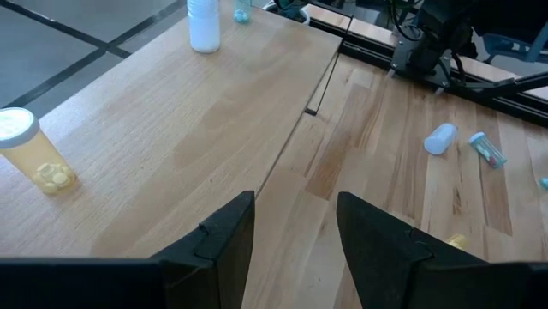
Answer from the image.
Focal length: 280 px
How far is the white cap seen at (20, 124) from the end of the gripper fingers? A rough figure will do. 16 cm
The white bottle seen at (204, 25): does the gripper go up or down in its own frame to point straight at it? up
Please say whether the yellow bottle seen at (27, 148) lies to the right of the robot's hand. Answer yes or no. no
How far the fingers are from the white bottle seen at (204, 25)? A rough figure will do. 24 cm
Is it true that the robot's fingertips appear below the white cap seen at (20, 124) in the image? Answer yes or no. yes
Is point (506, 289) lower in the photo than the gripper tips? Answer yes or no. yes
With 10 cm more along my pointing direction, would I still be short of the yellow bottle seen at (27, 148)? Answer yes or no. no
